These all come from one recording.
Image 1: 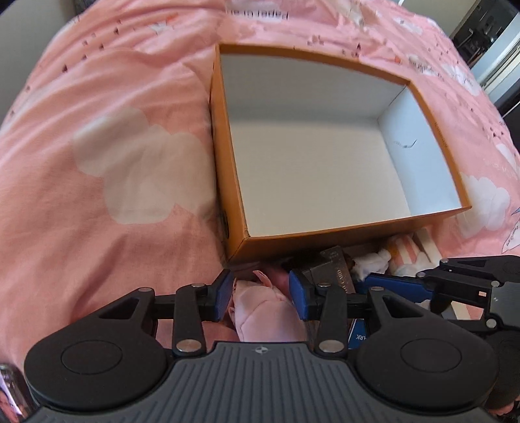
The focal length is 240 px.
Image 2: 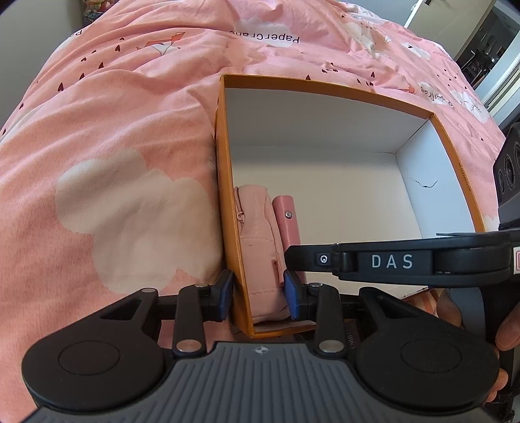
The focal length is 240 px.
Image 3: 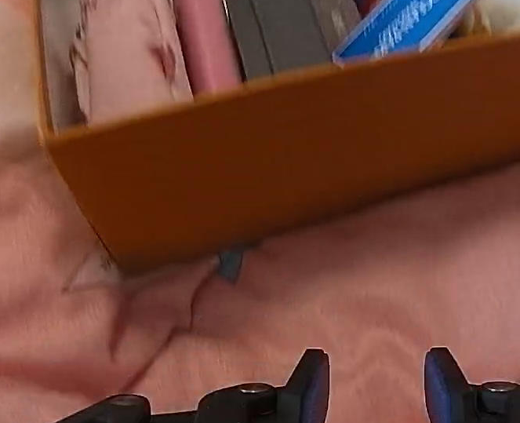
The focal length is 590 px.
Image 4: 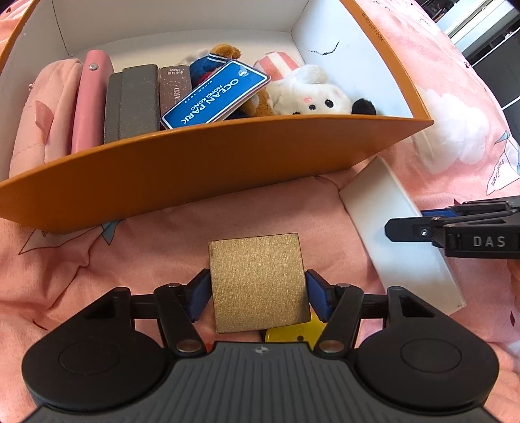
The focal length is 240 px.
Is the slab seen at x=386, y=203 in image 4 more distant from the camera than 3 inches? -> yes
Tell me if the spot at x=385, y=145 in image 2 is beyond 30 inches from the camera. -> no
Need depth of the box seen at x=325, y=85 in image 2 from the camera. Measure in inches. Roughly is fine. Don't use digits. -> eight inches
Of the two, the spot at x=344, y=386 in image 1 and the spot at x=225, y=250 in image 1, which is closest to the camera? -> the spot at x=344, y=386 in image 1
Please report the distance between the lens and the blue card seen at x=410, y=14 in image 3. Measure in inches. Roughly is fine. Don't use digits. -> eight inches
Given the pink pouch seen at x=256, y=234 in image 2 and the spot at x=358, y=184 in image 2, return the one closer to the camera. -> the pink pouch seen at x=256, y=234 in image 2
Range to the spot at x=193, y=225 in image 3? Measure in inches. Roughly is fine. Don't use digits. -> eight inches
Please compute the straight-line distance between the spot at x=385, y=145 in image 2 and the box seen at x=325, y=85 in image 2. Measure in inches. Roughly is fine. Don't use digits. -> six inches
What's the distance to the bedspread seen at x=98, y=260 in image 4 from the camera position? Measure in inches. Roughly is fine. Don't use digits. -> five inches
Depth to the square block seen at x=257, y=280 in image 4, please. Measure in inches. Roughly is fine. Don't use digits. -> five inches
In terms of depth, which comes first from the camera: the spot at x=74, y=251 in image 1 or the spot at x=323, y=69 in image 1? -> the spot at x=74, y=251 in image 1
